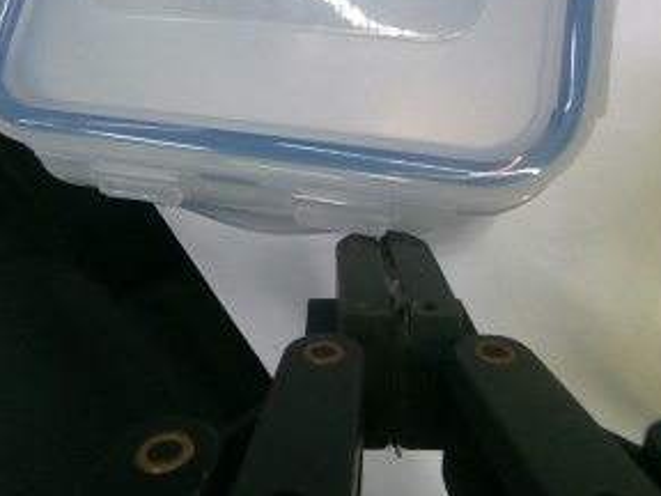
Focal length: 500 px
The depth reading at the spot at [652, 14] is 15.7 cm.
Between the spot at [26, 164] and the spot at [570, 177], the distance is 25.0 cm.
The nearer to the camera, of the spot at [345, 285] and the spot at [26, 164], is the spot at [345, 285].
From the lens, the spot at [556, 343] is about 14.0 cm away.
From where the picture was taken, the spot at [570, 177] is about 15.0 cm away.
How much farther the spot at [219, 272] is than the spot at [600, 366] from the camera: 2.2 cm.
